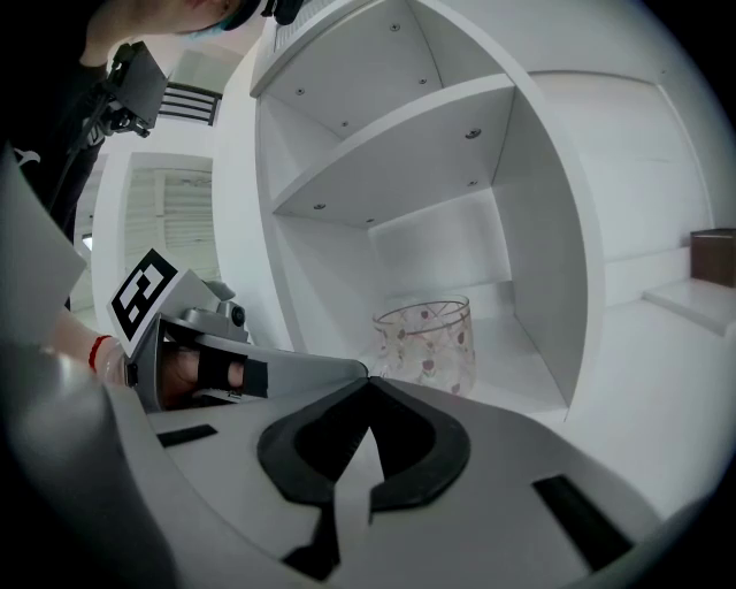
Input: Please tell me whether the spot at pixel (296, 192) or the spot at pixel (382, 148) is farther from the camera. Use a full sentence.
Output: Depth comparison of the spot at pixel (296, 192) and the spot at pixel (382, 148): the farther is the spot at pixel (296, 192).
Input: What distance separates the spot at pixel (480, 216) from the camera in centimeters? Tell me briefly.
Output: The spot at pixel (480, 216) sits 27.5 cm from the camera.
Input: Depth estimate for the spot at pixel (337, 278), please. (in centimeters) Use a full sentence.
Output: The distance between the lens and the spot at pixel (337, 278) is 26.9 cm.
